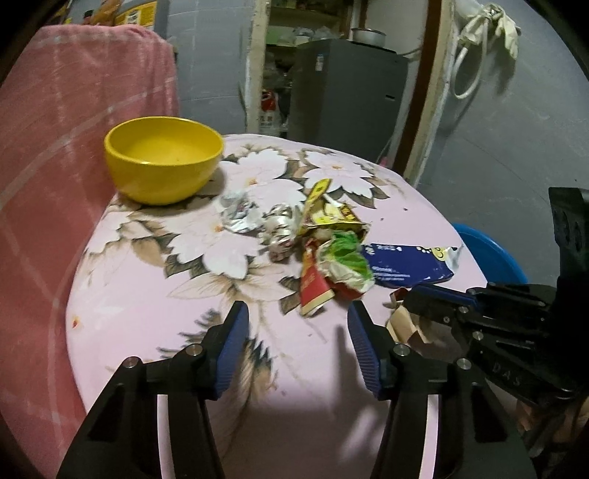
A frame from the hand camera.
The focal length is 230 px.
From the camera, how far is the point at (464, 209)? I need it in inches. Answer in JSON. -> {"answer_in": 29.9}
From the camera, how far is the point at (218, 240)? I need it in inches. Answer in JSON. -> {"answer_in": 7.5}
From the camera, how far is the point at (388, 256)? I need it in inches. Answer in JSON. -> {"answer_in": 7.7}
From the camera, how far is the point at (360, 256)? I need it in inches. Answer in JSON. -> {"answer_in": 5.8}
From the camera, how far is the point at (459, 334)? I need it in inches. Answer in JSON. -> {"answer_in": 3.8}
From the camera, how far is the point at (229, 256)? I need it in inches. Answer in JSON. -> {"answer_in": 7.1}
